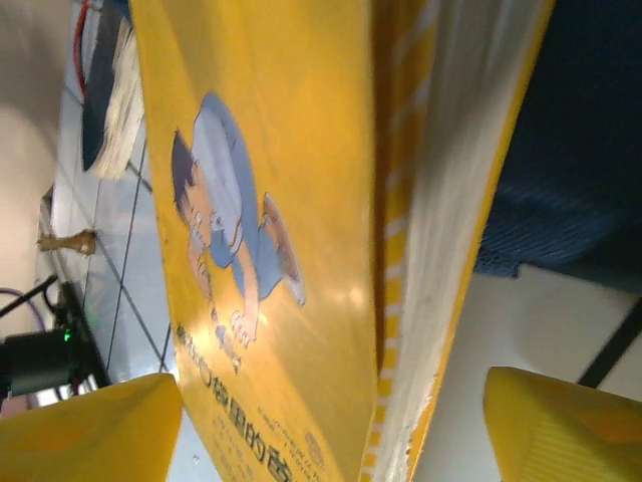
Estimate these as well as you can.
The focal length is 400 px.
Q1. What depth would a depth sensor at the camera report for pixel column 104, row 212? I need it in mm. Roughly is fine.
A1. 376 mm

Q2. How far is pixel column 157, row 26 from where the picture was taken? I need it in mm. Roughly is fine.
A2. 114 mm

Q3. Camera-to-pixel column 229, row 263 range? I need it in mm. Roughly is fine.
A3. 115 mm

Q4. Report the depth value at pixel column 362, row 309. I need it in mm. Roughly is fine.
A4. 61 mm

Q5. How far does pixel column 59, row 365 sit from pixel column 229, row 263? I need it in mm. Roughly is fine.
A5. 394 mm

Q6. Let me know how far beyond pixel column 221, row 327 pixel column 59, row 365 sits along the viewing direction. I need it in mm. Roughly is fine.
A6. 262 mm

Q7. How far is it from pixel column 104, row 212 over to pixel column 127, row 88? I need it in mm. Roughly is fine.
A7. 144 mm

